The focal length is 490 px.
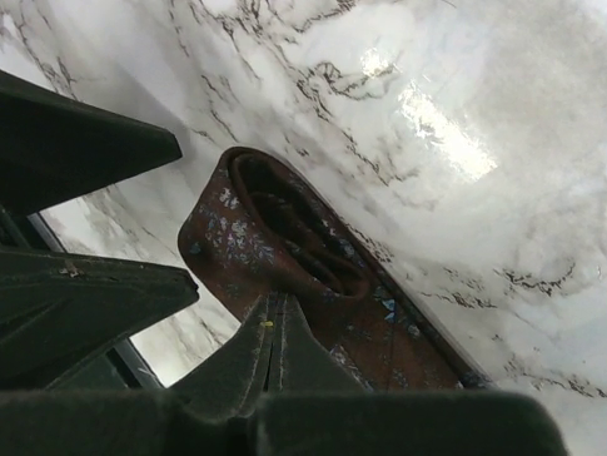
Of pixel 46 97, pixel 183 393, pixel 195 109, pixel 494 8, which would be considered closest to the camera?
pixel 183 393

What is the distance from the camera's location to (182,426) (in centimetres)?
3.9

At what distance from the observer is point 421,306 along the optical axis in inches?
6.53

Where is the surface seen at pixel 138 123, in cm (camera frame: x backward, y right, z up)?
(-19.1, -6.4, 4.1)

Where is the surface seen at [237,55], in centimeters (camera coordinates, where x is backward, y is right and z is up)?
(-18.2, -2.4, 6.3)

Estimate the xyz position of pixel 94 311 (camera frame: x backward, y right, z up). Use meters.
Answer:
(-0.137, -0.059, -0.024)

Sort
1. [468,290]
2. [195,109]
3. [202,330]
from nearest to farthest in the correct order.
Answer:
[468,290] → [195,109] → [202,330]

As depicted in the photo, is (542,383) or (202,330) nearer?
(542,383)

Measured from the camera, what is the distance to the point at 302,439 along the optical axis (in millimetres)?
32

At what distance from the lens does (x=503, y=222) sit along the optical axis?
14.2 cm

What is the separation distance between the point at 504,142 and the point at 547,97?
0.015m

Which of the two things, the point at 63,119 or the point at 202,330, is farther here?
the point at 202,330

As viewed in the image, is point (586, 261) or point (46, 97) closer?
point (586, 261)

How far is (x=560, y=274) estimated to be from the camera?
13.7cm

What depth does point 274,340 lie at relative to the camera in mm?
105

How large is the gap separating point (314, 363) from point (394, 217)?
0.271 ft

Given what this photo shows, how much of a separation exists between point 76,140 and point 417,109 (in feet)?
0.414

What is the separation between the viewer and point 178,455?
3.9 cm

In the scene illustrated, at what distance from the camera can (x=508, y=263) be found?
0.145 metres

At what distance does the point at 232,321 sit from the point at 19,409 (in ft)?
0.644

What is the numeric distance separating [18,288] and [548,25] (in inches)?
5.86

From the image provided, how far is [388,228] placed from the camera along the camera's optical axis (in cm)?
16.5

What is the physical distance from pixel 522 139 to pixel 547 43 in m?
0.024
